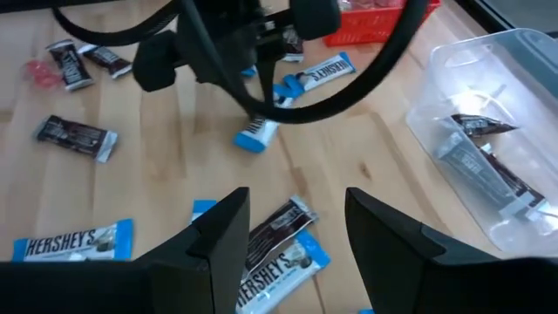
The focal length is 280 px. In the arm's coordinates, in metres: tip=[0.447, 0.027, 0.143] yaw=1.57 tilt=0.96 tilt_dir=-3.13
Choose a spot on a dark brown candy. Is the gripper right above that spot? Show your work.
Dark brown candy: at (479, 126)
Where the gripper would land: (294, 276)
Error right in the image: about 0.199 m
Error up in the image: about 0.145 m
Image right, in the arm's axes = (cos(yaw), sin(yaw)) = (cos(1.57), sin(1.57)) = (0.001, 1.000)
Image up, in the arm's axes = (-sin(yaw), cos(yaw)) = (-1.000, 0.001)
Move = error right * image right + error up * image up = 0.199 * (0.001, 1.000) + 0.145 * (-1.000, 0.001) = (-0.145, 0.199) m
New position = tip + move = (0.447, 0.027) + (-0.145, 0.199) = (0.302, 0.226) m
Length of the move = sqrt((-0.145)^2 + 0.199^2) = 0.246 m
Lined up (within 0.02 m)? 0.246 >= 0.02, so no
